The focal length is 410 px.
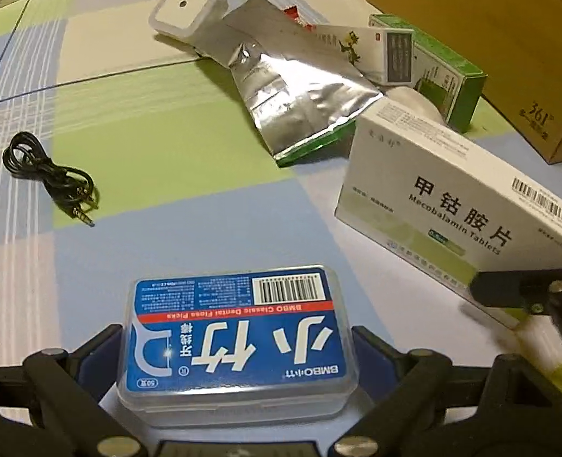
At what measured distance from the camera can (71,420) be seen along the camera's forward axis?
0.205ft

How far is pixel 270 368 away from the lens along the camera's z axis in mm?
125

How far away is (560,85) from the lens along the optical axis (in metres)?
0.255

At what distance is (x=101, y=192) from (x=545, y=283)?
23.7 cm

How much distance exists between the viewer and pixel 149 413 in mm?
127

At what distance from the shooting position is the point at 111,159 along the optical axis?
244mm

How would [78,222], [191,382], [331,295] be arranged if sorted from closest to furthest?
[191,382] < [331,295] < [78,222]

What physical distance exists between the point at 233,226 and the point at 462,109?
0.196 metres

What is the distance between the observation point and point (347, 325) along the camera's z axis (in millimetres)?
138

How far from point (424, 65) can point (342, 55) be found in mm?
70

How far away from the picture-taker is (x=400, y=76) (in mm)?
249

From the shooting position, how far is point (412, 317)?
190mm

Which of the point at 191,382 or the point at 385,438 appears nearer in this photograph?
the point at 385,438

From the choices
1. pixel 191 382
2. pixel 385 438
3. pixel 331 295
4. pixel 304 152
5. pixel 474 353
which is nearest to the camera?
pixel 385 438

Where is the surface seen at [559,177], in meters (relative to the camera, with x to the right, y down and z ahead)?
(0.238, -0.043, 0.284)

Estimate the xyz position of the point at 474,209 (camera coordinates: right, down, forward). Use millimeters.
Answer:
(85, -8, 164)

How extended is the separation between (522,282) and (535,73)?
0.227 metres

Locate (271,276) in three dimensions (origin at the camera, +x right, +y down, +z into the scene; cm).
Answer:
(-0.3, 1.7, 14.7)

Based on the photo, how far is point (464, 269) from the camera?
0.187 m

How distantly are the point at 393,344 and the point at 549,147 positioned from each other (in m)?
0.240

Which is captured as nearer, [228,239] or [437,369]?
[437,369]

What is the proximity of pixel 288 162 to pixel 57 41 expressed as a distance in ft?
0.994

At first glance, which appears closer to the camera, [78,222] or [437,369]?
[437,369]
